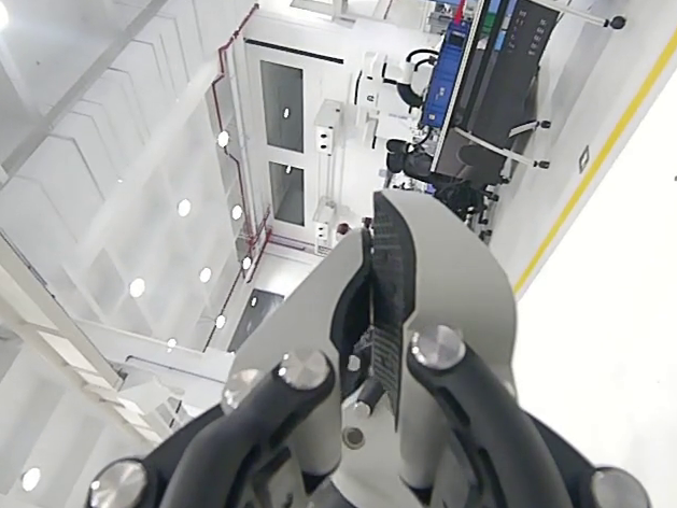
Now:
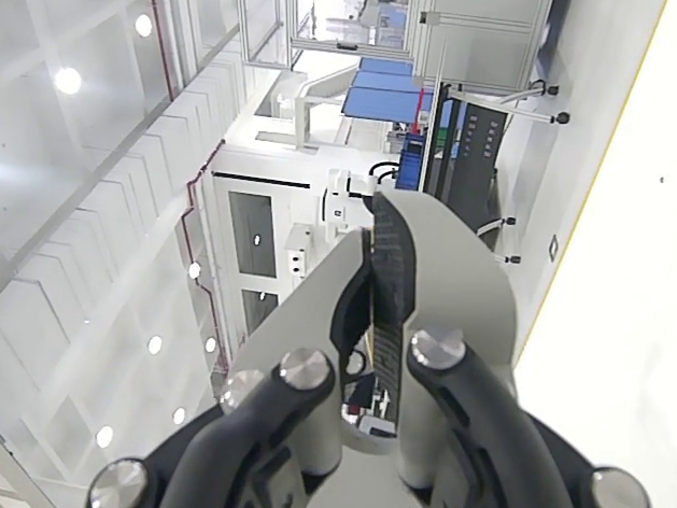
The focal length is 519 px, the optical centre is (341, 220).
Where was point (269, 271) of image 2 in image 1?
[297, 146]
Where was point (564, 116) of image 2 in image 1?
[619, 21]
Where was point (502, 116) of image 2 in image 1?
[553, 14]
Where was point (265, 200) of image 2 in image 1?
[297, 73]
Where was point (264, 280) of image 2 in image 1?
[291, 154]
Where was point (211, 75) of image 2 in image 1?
out of view
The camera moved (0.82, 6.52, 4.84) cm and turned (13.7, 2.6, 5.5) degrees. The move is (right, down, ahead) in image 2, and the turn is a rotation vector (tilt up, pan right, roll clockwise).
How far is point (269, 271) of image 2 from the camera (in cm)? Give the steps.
Match in image 1: (297, 146)
Lens distortion: small
With the camera's turn undone = (297, 146) rotated by (-13.7, -2.6, -5.5) degrees = (272, 276)
Shift in y = 276 − 271 = 5 px, too small to triangulate
Estimated depth ≈ 711.0 cm
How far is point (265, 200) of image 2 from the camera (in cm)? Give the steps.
Match in image 1: (297, 73)
Lens distortion: small
With the camera's turn undone = (297, 73) rotated by (-13.7, -2.6, -5.5) degrees = (268, 206)
Shift in y = 206 − 200 = 6 px, too small to triangulate
Estimated depth ≈ 676.9 cm
